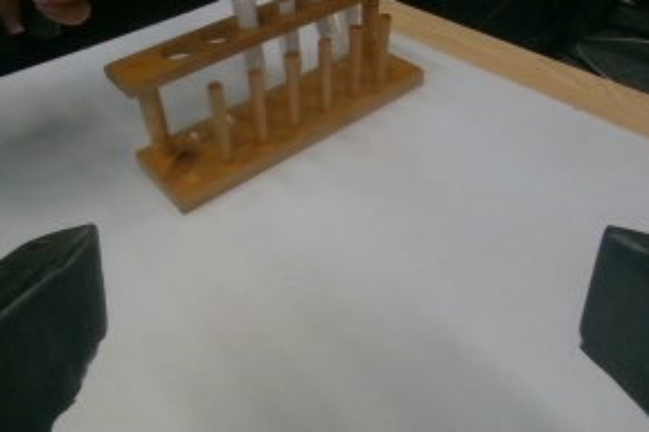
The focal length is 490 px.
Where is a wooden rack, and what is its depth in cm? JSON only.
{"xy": [199, 160], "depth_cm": 34.4}
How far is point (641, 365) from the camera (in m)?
0.076
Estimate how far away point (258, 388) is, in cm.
23.9
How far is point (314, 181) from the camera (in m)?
0.345
